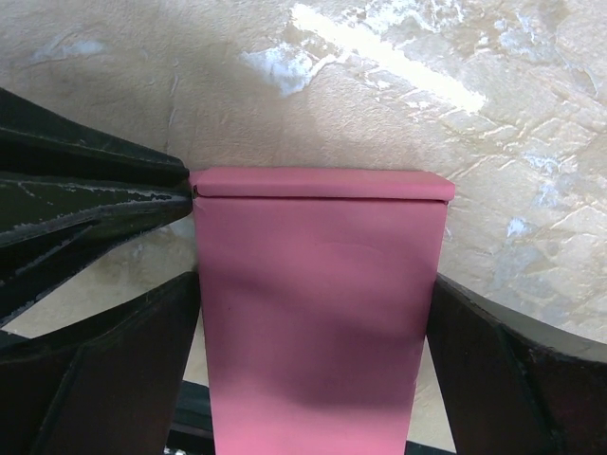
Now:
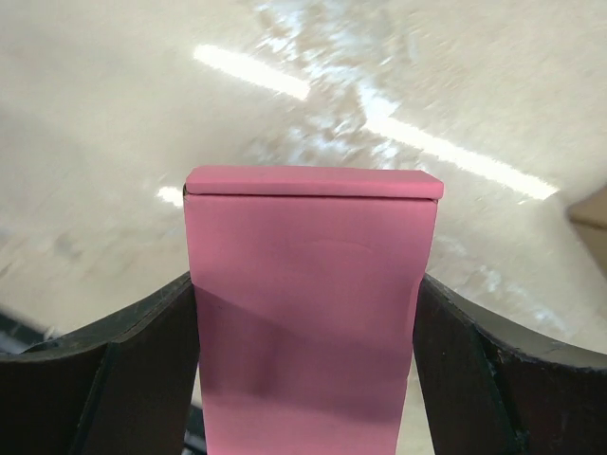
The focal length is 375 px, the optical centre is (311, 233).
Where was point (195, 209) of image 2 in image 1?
moved
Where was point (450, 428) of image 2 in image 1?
on the gripper
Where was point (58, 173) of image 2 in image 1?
out of view
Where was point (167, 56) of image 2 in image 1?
out of view
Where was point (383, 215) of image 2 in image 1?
moved
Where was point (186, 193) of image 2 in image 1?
moved
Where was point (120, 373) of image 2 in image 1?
on the gripper
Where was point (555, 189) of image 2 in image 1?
out of view
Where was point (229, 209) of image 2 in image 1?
moved
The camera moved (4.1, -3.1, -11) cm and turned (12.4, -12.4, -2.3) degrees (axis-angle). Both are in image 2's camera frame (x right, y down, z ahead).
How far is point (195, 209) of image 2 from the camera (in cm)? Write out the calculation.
Same point in image 1: it moved, so can't triangulate
Depth by eye ≈ 11.7 cm
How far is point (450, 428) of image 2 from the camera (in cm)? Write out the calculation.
Same point in image 1: it moves with the camera, so can't triangulate
Depth by eye ≈ 9.8 cm
